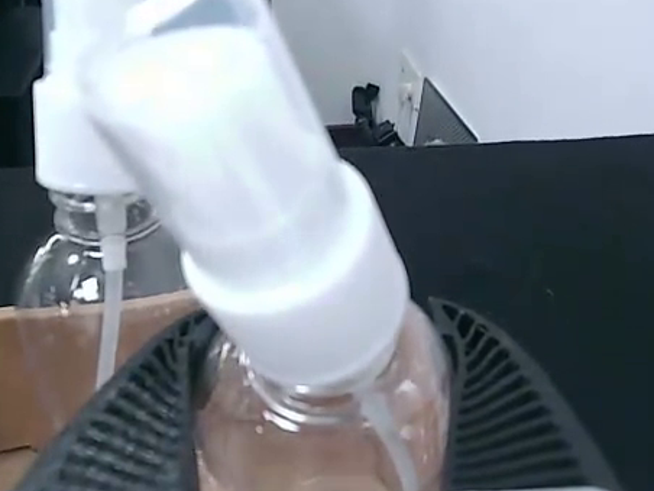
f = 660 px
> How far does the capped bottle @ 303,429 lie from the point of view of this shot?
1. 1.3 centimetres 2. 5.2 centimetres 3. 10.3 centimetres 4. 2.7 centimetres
3.
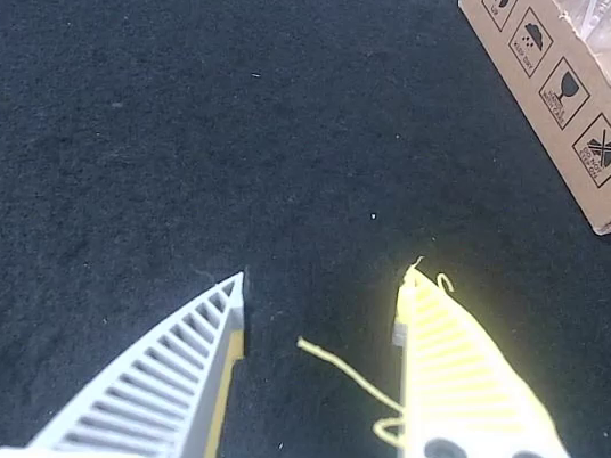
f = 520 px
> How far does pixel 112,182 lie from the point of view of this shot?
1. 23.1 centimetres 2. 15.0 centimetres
1.
